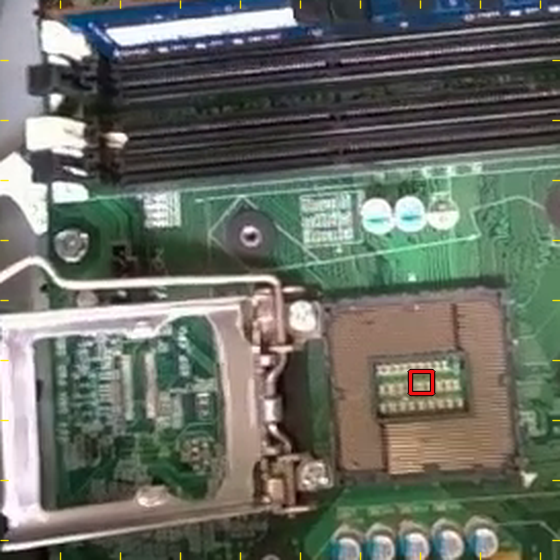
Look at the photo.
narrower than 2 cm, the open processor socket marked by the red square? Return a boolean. false
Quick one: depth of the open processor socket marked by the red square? ~18.2 cm
